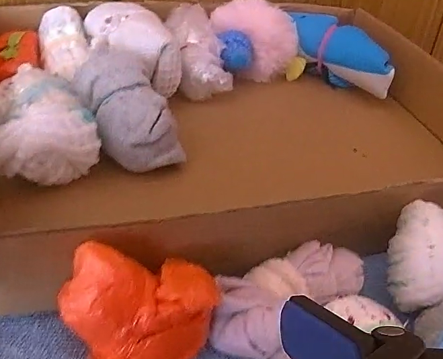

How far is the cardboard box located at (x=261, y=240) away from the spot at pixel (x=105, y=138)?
9.4 centimetres
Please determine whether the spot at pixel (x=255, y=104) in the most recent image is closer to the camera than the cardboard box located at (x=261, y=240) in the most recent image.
No
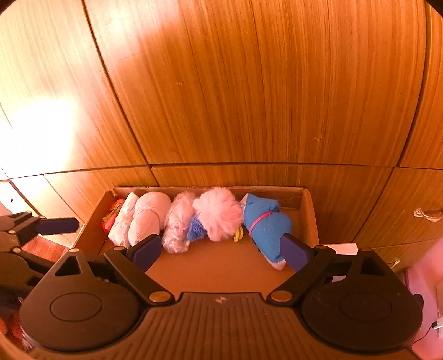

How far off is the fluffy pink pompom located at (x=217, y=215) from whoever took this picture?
24.4 centimetres
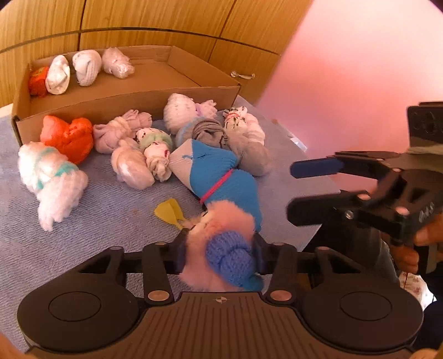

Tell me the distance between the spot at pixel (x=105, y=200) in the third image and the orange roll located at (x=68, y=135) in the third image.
6.6 centimetres
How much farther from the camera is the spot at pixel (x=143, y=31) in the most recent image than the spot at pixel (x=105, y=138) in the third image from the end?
6.6 centimetres
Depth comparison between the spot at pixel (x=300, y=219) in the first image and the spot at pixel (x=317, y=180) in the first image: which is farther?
The spot at pixel (x=317, y=180) in the first image
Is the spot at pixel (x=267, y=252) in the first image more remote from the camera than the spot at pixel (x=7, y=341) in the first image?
Yes
